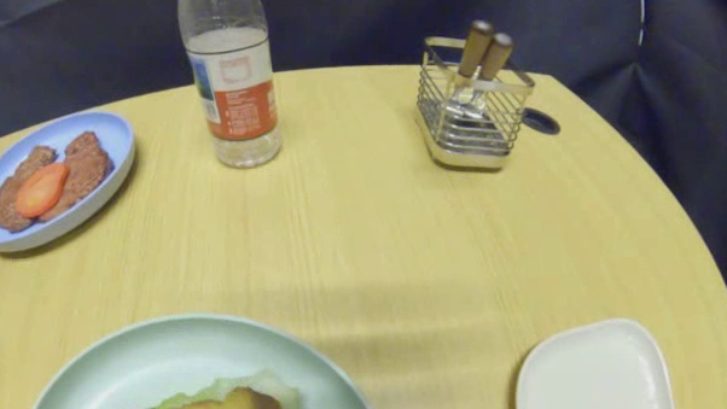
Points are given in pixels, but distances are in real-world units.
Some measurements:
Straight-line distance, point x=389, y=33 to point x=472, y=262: 505 mm.
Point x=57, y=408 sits 140 mm from the camera.
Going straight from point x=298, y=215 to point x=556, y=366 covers 232 mm.
